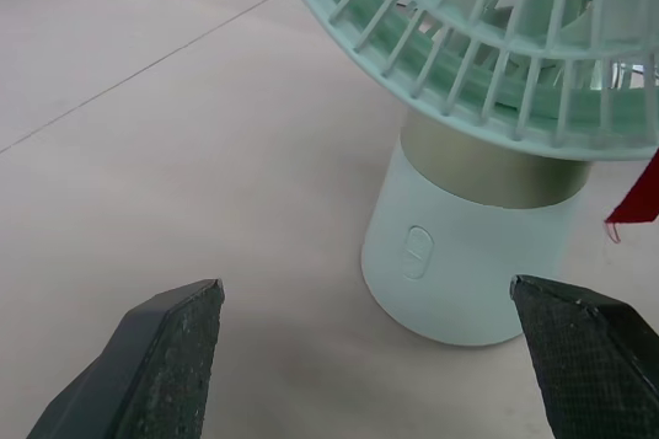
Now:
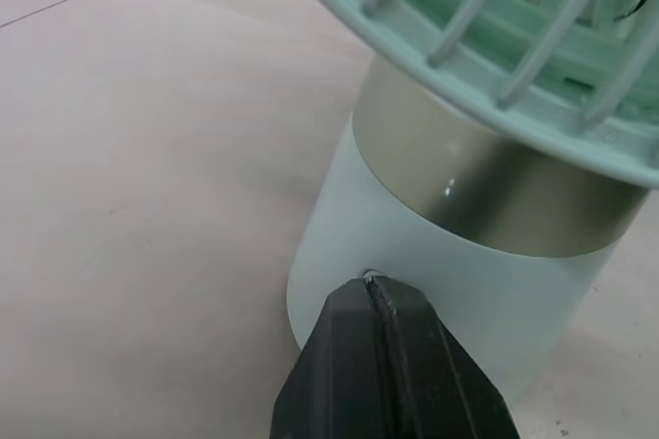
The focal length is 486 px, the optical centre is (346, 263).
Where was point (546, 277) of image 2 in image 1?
[529, 234]
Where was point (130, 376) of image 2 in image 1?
[263, 299]
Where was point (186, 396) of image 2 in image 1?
[298, 313]
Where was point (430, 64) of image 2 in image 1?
[442, 111]
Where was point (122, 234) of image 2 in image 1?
[252, 212]
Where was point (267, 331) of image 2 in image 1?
[350, 277]
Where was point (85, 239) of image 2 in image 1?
[229, 214]
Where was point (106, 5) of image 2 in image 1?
[229, 42]
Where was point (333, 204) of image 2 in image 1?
[396, 189]
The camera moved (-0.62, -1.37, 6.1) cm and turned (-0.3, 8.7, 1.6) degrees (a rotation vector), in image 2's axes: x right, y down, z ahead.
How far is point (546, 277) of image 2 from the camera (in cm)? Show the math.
In image 1: (529, 234)
Lens distortion: small
Corrected for the turn = (529, 234) rotated by (0.3, -8.7, -1.6) degrees = (448, 229)
Shift in x = 448 - 546 = -98 px
Pixels from centre = 448 - 346 = 102 px
Depth = (focal length · move right - pixels from centre · move ahead) / shift = (486 · (-0.62) - 102 · 6.1) / (-98) = (-301.32 - 622.2) / (-98) = -923.52 / (-98) = 9.4 cm
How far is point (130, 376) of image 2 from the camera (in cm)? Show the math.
In image 1: (263, 299)
Lens distortion: small
Corrected for the turn = (263, 299) rotated by (0.3, -8.7, -1.6) degrees = (186, 301)
Shift in y = 301 - 376 = -75 px
Pixels from centre = 301 - 263 = 38 px
Depth = (focal length · move down - pixels from centre · move ahead) / shift = (486 · (-1.37) - 38 · 6.1) / (-75) = (-665.82 - 231.8) / (-75) = -897.62 / (-75) = 12.0 cm
